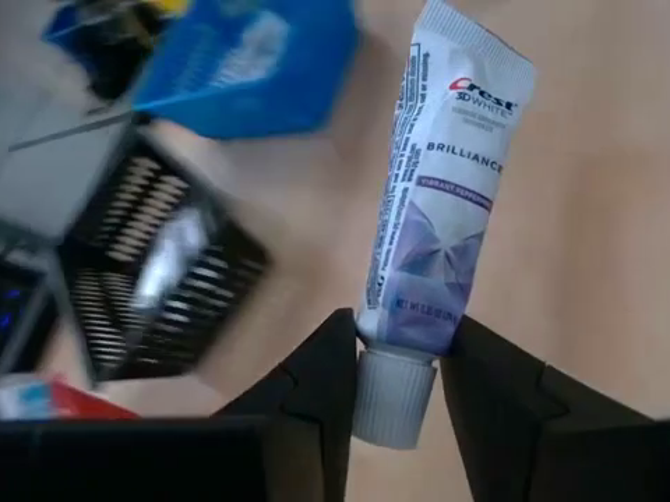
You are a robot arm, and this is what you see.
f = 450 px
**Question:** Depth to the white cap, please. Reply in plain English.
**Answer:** 0.090 meters from the camera.

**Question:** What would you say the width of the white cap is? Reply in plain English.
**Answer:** 0.015 meters

